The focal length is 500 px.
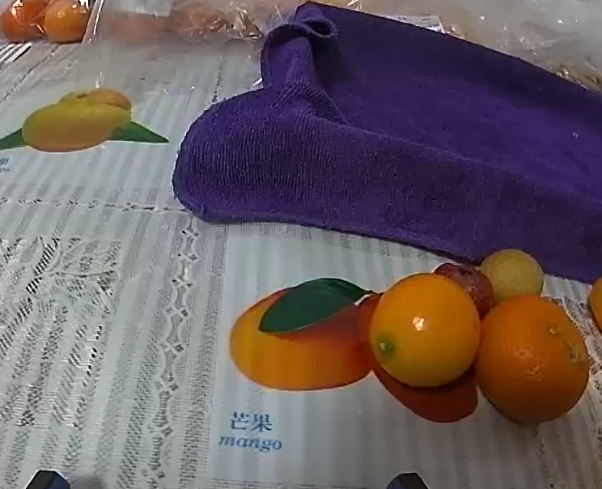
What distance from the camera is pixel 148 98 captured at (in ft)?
0.85

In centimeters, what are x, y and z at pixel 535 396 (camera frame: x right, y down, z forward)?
(7.1, 4.1, 13.2)

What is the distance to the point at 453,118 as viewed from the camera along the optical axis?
0.29m

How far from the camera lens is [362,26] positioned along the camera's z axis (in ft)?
1.10

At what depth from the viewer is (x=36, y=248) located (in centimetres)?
16.2

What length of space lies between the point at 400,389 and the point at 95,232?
4.71 inches

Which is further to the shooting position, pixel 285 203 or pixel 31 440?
pixel 285 203

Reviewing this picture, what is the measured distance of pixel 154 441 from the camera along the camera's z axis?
0.385 ft

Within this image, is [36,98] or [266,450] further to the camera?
[36,98]

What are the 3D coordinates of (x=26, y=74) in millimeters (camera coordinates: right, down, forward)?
(-169, -120, 275)

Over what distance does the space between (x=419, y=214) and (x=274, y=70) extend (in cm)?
10.8

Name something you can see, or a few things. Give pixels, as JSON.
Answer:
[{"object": "purple towel", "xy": [464, 151]}]

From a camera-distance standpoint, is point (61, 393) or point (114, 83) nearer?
point (61, 393)

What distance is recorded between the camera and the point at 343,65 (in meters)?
0.32

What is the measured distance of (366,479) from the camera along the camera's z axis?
0.396 feet

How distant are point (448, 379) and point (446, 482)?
30 mm

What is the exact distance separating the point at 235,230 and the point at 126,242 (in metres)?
0.04

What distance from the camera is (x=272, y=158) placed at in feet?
0.60
